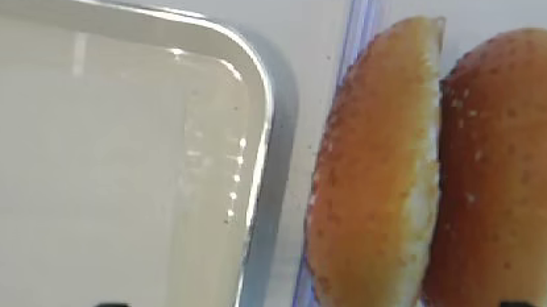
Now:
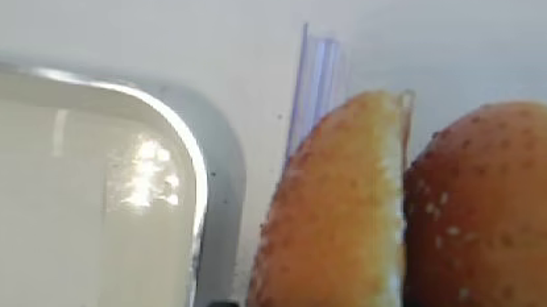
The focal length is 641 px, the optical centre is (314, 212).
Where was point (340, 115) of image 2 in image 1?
[390, 28]
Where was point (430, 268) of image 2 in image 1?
[454, 141]
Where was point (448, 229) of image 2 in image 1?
[469, 113]
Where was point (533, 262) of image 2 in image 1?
[530, 127]
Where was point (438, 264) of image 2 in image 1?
[460, 137]
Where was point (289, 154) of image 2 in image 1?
[336, 87]
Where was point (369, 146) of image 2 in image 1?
[413, 45]
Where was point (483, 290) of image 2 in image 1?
[493, 150]
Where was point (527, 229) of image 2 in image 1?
[527, 105]
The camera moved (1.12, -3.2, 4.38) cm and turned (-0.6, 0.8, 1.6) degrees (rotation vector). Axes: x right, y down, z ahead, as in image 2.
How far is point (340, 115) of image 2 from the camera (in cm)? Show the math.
Same point in image 1: (390, 28)
Lens distortion: small
With the camera's turn undone = (390, 28) rotated by (0.6, -0.8, -1.6) degrees = (376, 19)
Shift in y = 19 - 115 = -96 px
Pixels from centre = 19 - 212 = -193 px
Depth = (focal length · move down - pixels from centre · move ahead) / shift = (641 · (-3.2) - (-193) · 4.38) / (-96) = (-2051.2 - (-845.34)) / (-96) = -1205.86 / (-96) = 12.6 cm
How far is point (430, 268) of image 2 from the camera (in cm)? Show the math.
Same point in image 1: (454, 141)
Lens distortion: small
With the camera's turn undone = (454, 141) rotated by (0.6, -0.8, -1.6) degrees = (443, 131)
Shift in y = 131 - 268 = -137 px
Pixels from centre = 131 - 212 = -81 px
Depth = (focal length · move down - pixels from centre · move ahead) / shift = (641 · (-3.2) - (-81) · 4.38) / (-137) = (-2051.2 - (-354.78)) / (-137) = -1696.42 / (-137) = 12.4 cm
